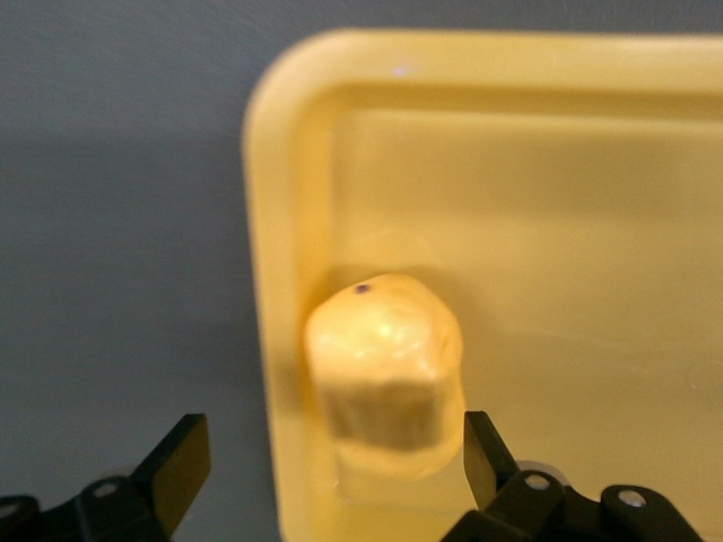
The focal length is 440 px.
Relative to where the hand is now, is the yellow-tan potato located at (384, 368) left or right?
Right.
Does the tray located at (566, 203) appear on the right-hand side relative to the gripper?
Yes.
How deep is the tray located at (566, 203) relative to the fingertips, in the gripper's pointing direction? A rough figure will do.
Around 1 centimeter.
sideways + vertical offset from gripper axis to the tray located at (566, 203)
Move 8.8 cm to the right and 8.9 cm up.
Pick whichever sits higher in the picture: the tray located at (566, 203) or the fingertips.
In the picture, the tray located at (566, 203) appears higher than the fingertips.
